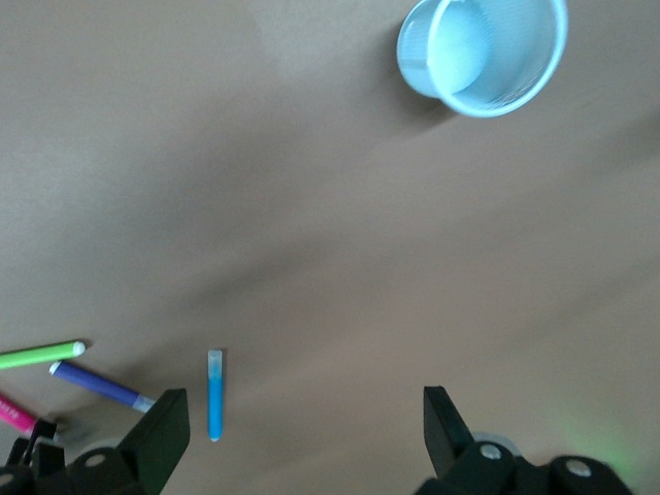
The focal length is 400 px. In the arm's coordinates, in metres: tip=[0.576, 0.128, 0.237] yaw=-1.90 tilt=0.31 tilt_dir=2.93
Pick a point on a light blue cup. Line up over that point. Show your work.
Light blue cup: pixel (482, 56)
Where the gripper would land: (308, 206)
Offset right in the picture: about 0.151 m
Offset up in the picture: about 0.133 m
Picture right, in the arm's axes = (cos(yaw), sin(yaw)) = (cos(-1.90), sin(-1.90)) = (-0.323, -0.946)
Picture up, in the arm's axes = (-sin(yaw), cos(yaw)) = (0.946, -0.323)
Move = offset right * picture right + offset up * picture up = 0.151 * (-0.323, -0.946) + 0.133 * (0.946, -0.323) = (0.077, -0.186) m
New position = tip + move = (0.576, 0.128) + (0.077, -0.186) = (0.653, -0.058) m
Length of the move = sqrt(0.077^2 + (-0.186)^2) = 0.201 m
Lined up to begin with (within 0.02 m)? 0.201 >= 0.02, so no
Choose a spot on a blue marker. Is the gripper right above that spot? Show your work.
Blue marker: pixel (213, 355)
Where the gripper would land: (308, 206)
Offset right in the picture: about -0.112 m
Offset up in the picture: about -0.170 m
Picture right, in the arm's axes = (cos(yaw), sin(yaw)) = (cos(-1.90), sin(-1.90)) = (-0.323, -0.946)
Picture up, in the arm's axes = (-sin(yaw), cos(yaw)) = (0.946, -0.323)
Move = offset right * picture right + offset up * picture up = -0.112 * (-0.323, -0.946) + (-0.170) * (0.946, -0.323) = (-0.125, 0.161) m
New position = tip + move = (0.576, 0.128) + (-0.125, 0.161) = (0.451, 0.289) m
Length of the move = sqrt((-0.125)^2 + 0.161^2) = 0.204 m
Lined up (within 0.02 m)? 0.204 >= 0.02, so no
